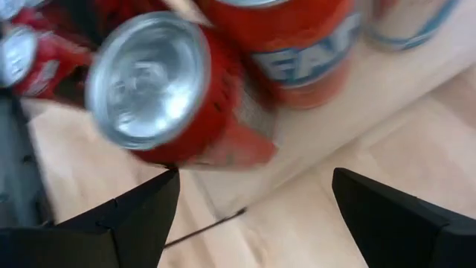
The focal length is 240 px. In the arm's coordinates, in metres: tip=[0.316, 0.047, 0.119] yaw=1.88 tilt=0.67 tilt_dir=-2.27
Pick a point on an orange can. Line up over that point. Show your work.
Orange can: at (294, 34)
Where the gripper would land: (292, 180)
Gap right in the picture ≈ 0.022 m
Gap up in the picture ≈ 0.053 m
Picture right, in the arm's axes = (cos(yaw), sin(yaw)) = (cos(1.88), sin(1.88)) = (-0.304, 0.953)
Picture up, in the arm's axes = (-sin(yaw), cos(yaw)) = (-0.953, -0.304)
Move = gap right × picture right + gap up × picture up = 0.022 × (-0.304, 0.953) + 0.053 × (-0.953, -0.304) = (-0.057, 0.005) m
Goal = tip + move = (0.316, 0.047) + (-0.057, 0.005) = (0.259, 0.052) m
Distance to move = √((-0.057)² + 0.005²) = 0.057 m
Lined up before the move (within 0.02 m)? 0.057 ≥ 0.02, so no
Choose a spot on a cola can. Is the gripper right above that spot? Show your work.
Cola can: at (177, 108)
Where the gripper would land: (292, 180)
Gap right in the picture ≈ -0.017 m
Gap up in the picture ≈ 0.022 m
Picture right, in the arm's axes = (cos(yaw), sin(yaw)) = (cos(1.88), sin(1.88)) = (-0.304, 0.953)
Picture up, in the arm's axes = (-sin(yaw), cos(yaw)) = (-0.953, -0.304)
Move = gap right × picture right + gap up × picture up = -0.017 × (-0.304, 0.953) + 0.022 × (-0.953, -0.304) = (-0.016, -0.023) m
Goal = tip + move = (0.316, 0.047) + (-0.016, -0.023) = (0.300, 0.024) m
Distance to move = √((-0.016)² + (-0.023)²) = 0.028 m
Lined up (within 0.02 m)? 0.028 ≥ 0.02, so no
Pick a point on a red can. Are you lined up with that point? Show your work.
Red can: at (43, 58)
Where the gripper would land: (292, 180)
Gap right in the picture ≈ -0.193 m
Gap up in the picture ≈ 0.102 m
Picture right, in the arm's axes = (cos(yaw), sin(yaw)) = (cos(1.88), sin(1.88)) = (-0.304, 0.953)
Picture up, in the arm's axes = (-sin(yaw), cos(yaw)) = (-0.953, -0.304)
Move = gap right × picture right + gap up × picture up = -0.193 × (-0.304, 0.953) + 0.102 × (-0.953, -0.304) = (-0.039, -0.215) m
Goal = tip + move = (0.316, 0.047) + (-0.039, -0.215) = (0.277, -0.168) m
Distance to move = √((-0.039)² + (-0.215)²) = 0.219 m
Lined up (within 0.02 m)? 0.219 ≥ 0.02, so no
